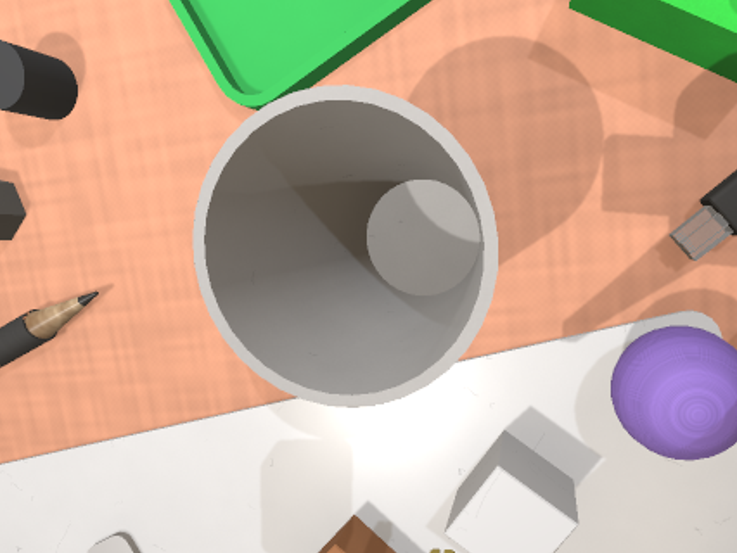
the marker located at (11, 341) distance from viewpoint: 10.0 inches
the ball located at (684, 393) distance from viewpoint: 5.6 inches
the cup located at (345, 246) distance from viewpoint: 7.7 inches
